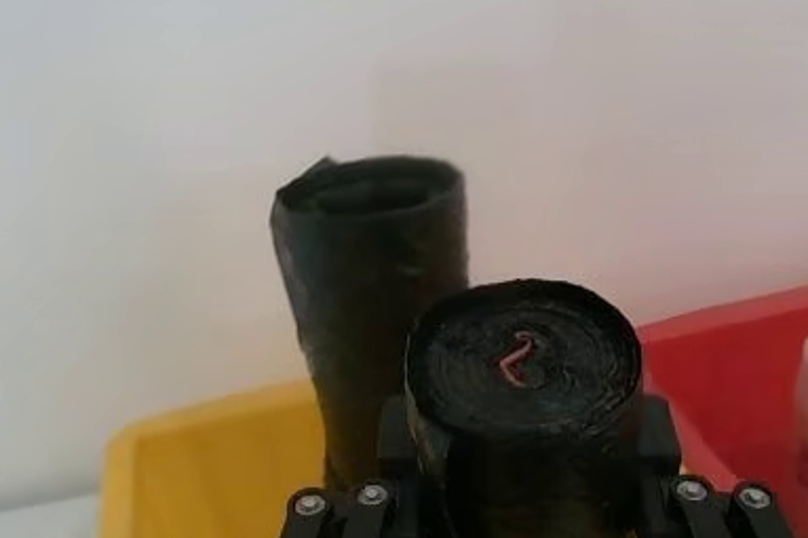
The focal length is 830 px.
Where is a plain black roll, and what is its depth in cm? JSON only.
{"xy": [526, 366], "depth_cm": 15.3}
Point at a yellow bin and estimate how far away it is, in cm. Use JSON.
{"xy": [201, 477], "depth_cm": 32.0}
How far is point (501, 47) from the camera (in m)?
0.32
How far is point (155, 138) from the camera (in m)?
0.31
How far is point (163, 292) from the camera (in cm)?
34.3
